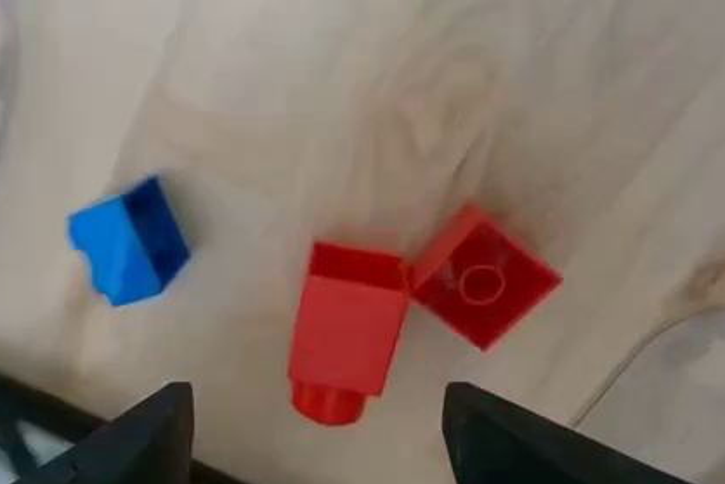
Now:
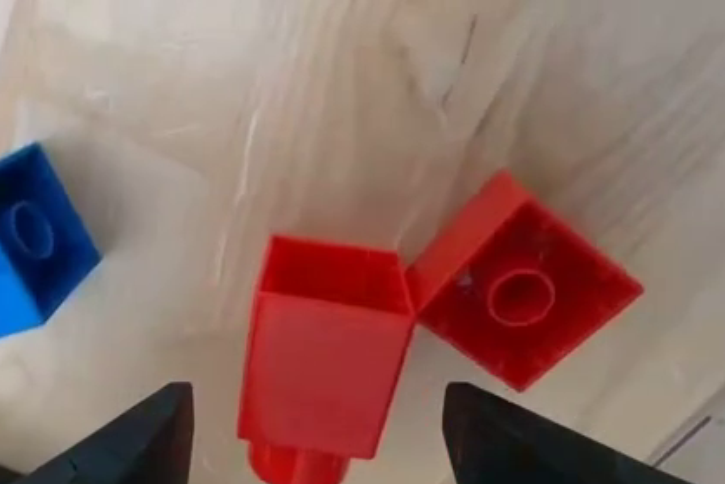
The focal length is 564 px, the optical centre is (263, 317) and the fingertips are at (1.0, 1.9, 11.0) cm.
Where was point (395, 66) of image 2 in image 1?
[400, 130]
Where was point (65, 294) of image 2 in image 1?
[171, 277]
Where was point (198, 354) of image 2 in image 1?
[255, 328]
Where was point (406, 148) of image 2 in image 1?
[407, 184]
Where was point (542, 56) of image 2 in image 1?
[496, 126]
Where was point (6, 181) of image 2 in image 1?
[140, 197]
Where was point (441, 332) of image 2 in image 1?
[428, 306]
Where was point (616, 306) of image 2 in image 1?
[545, 290]
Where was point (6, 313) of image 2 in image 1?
[139, 283]
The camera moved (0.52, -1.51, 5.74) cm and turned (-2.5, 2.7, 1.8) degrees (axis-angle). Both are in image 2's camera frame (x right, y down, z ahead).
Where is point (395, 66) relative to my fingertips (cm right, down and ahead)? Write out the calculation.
Match in image 1: (400, 130)
Lens distortion: small
Corrected for the turn = (400, 130) rotated by (2.5, -2.7, -1.8) degrees = (368, 100)
Parallax in y = 100 - 66 = 34 px
Pixels from centre = 100 - 317 = -217 px
Depth = (focal length × move down - pixels from centre × move ahead) / parallax = (564 × (-1.51) - (-217) × 5.74) / 34 = (-851.64 - (-1245.58)) / 34 = 393.94 / 34 = 11.6 cm
Right of the camera = (x - centre x) × depth / focal length = (395 - 263) × 11.6 / 564 = 2.7 cm
Down from the camera = (y - centre y) × depth / focal length = (66 - 317) × 11.6 / 564 = -5.2 cm
Offset = (right, down, depth) - fingertips = (2.7, -5.2, 11.6) - (1.0, 1.9, 11.0) = (1.7, -7.1, 0.6) cm
Would closing now pinch that exact spot? no
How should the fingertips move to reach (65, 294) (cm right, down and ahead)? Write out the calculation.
Match in image 1: (171, 277)
Lens distortion: small
Corrected for the turn = (171, 277) rotated by (2.5, -2.7, -1.8) degrees = (141, 255)
Parallax in x = 141 - 65 = 76 px
Pixels from centre = 141 - 263 = -122 px
Depth = (focal length × move right - pixels from centre × move ahead) / parallax = (564 × 0.52 - (-122) × 5.74) / 76 = (293.28 - (-700.28)) / 76 = 993.56 / 76 = 13.1 cm
Right of the camera = (x - centre x) × depth / focal length = (65 - 263) × 13.1 / 564 = -4.6 cm
Down from the camera = (y - centre y) × depth / focal length = (294 - 317) × 13.1 / 564 = -0.5 cm
Offset = (right, down, depth) - fingertips = (-4.6, -0.5, 13.1) - (1.0, 1.9, 11.0) = (-5.6, -2.4, 2.1) cm
Would closing now pinch that exact spot? no
